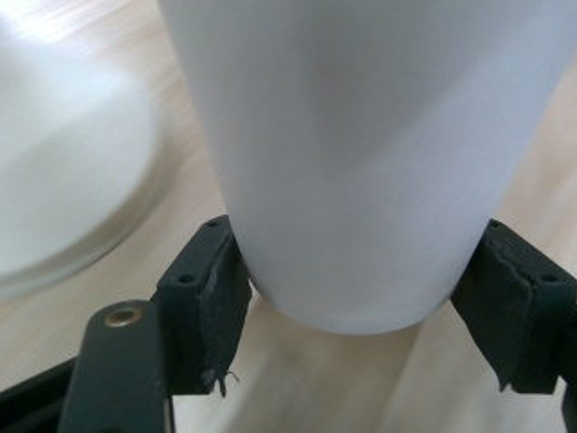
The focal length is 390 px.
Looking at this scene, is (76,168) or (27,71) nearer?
(76,168)

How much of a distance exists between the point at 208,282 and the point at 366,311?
31 millimetres

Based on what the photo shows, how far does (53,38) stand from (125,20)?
0.036m

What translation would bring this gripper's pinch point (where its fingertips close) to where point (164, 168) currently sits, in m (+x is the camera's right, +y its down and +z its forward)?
(-0.064, -0.026, 0.041)

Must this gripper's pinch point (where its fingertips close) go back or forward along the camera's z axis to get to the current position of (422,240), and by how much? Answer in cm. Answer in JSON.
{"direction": "back", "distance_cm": 5.1}

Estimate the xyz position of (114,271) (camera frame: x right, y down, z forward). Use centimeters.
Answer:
(-5.7, 1.8, 13.1)

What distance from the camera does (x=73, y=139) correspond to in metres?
0.152

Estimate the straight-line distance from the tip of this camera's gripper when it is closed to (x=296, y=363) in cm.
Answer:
3.8

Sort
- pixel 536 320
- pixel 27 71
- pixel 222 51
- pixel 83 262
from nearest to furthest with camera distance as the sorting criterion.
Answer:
1. pixel 222 51
2. pixel 536 320
3. pixel 83 262
4. pixel 27 71

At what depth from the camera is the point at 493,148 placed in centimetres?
5.1

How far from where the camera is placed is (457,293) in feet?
0.297

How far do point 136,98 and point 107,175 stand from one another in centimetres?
4.6

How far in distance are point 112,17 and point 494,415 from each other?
0.245 m

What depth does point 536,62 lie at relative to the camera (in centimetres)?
4.2

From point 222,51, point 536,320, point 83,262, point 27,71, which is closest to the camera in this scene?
point 222,51

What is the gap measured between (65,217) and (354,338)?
10.1 centimetres

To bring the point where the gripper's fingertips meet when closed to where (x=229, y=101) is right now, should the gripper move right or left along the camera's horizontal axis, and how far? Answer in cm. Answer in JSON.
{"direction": "left", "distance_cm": 2.4}

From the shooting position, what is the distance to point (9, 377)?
0.112 m

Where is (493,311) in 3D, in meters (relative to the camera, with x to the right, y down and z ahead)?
(0.041, 0.019, 0.076)

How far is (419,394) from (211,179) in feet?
0.334

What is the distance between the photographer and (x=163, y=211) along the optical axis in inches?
5.65

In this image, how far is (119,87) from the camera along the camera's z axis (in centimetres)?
17.4

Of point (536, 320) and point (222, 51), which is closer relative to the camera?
point (222, 51)

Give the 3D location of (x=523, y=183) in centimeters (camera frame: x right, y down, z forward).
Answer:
(9.3, -1.3, 14.8)

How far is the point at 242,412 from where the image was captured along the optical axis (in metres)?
0.107

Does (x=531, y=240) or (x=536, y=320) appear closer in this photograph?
(x=536, y=320)

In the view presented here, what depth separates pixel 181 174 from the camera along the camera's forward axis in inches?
6.02
